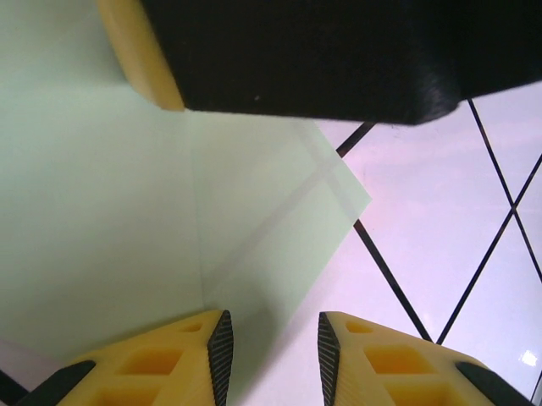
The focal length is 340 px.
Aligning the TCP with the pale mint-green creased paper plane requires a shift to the left.
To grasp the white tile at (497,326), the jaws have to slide right.
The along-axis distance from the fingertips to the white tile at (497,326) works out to 2.5 inches.
